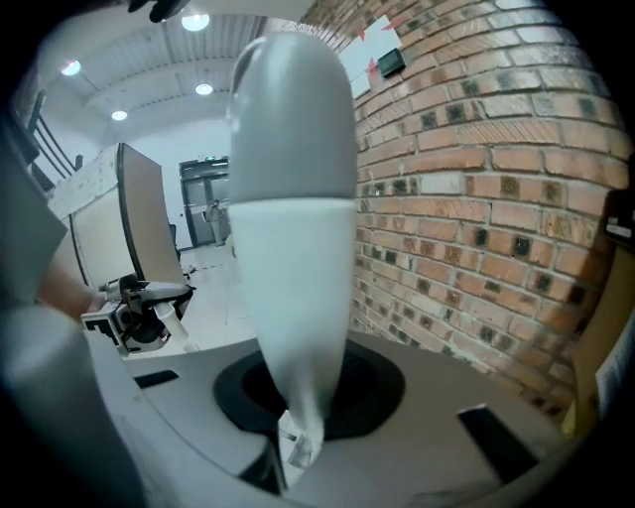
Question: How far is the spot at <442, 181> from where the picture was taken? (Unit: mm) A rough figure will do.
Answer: 288 millimetres

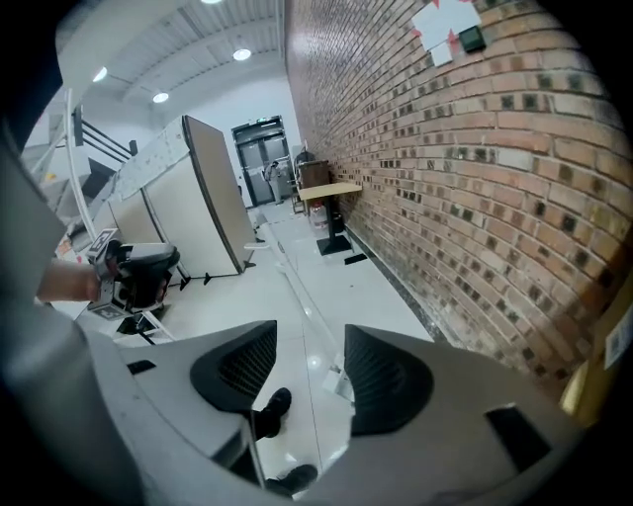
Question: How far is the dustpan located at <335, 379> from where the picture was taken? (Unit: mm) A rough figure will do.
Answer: 609 millimetres

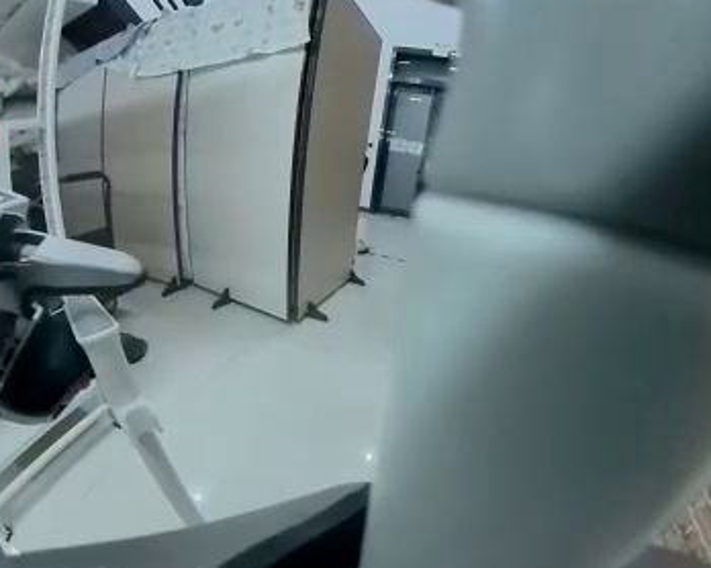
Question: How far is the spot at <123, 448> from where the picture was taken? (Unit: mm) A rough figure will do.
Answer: 873 millimetres

